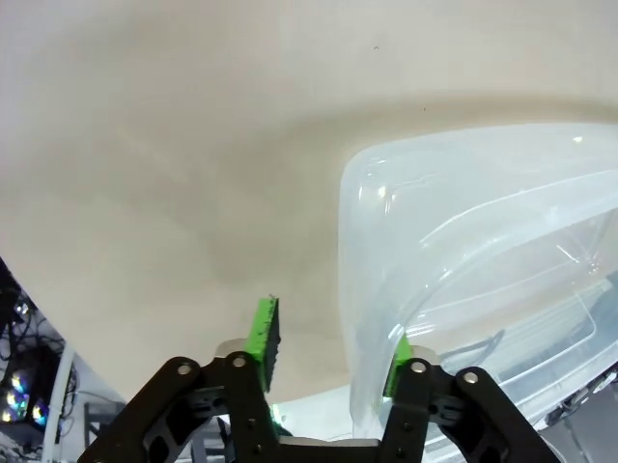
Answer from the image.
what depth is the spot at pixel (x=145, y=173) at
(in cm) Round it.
15 cm.
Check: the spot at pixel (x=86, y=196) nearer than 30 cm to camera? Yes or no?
Yes.
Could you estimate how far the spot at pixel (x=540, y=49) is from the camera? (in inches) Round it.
6 in.
